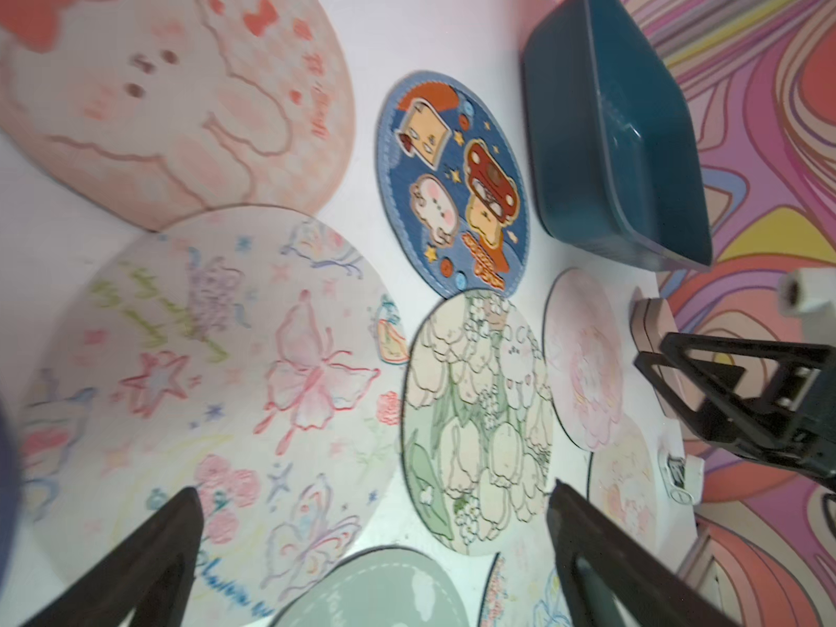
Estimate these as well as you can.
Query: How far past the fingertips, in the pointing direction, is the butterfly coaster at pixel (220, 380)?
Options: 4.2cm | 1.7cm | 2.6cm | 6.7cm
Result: 6.7cm
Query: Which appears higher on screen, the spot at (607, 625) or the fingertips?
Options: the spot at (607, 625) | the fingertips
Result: the fingertips
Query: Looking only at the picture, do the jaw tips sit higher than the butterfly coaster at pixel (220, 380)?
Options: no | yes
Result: no
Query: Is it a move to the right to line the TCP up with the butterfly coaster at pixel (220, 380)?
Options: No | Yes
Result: No
